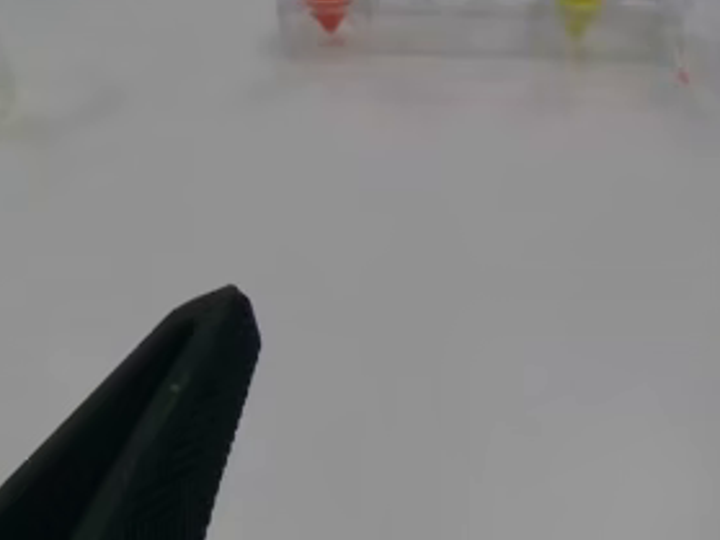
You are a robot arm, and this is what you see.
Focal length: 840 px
Prompt: Compare the depth of the point at (29, 213) and the point at (207, 40); which is closer to the camera?
Response: Of the point at (29, 213) and the point at (207, 40), the one in front from the camera's view is the point at (29, 213).

Prompt: So how far away from us is the point at (138, 151) in this picture in metres? Roughly is fine.
Response: In camera coordinates, the point at (138, 151) has a depth of 0.46 m.

Prompt: Which has the larger depth value, the point at (202, 86) or the point at (367, 205)?
Response: Between the point at (367, 205) and the point at (202, 86), the one that lies farther from the camera is the point at (202, 86).

Prompt: How far is the point at (419, 231) from where the picture was taken in metres? Roughly is fine.
Response: Relative to the camera, the point at (419, 231) sits at a depth of 0.38 m.

